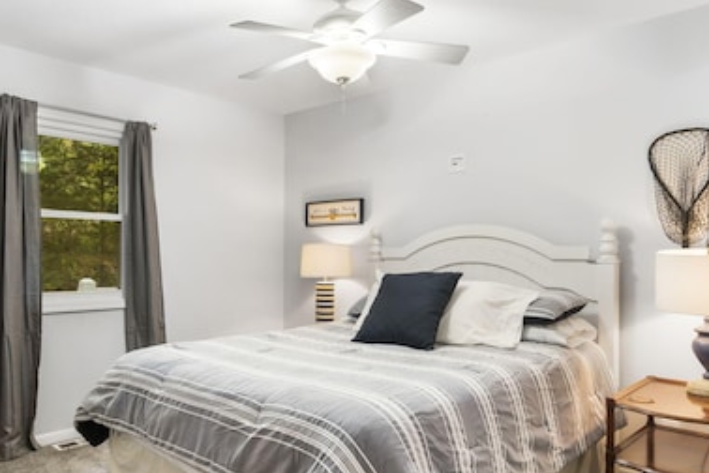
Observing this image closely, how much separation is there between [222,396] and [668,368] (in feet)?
7.55

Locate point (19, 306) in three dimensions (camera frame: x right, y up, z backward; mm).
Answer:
(-1940, -406, -3160)

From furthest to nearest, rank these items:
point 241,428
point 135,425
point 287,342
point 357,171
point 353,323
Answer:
point 357,171 > point 353,323 > point 287,342 > point 135,425 > point 241,428

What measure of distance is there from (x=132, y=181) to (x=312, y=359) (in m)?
2.09

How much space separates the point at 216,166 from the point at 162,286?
1.05 m

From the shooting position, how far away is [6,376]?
3079mm

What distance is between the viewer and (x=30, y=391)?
3.23 metres

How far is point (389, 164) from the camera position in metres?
4.26

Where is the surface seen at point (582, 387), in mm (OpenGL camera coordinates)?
(1030, -696, -2743)

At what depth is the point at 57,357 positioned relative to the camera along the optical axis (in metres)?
3.49

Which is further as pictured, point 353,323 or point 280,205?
point 280,205

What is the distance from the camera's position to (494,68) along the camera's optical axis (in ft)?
12.4

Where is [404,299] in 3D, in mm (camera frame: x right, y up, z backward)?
(247, -333, -3060)

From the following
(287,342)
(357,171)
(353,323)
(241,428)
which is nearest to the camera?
(241,428)

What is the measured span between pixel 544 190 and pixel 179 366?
234 cm

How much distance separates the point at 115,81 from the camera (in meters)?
3.84

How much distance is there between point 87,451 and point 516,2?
3.40 metres

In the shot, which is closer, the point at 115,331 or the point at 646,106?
the point at 646,106

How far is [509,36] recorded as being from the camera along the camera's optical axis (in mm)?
3377

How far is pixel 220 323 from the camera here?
14.5 ft

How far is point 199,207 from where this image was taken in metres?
4.30

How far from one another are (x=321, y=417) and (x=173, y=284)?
8.67ft
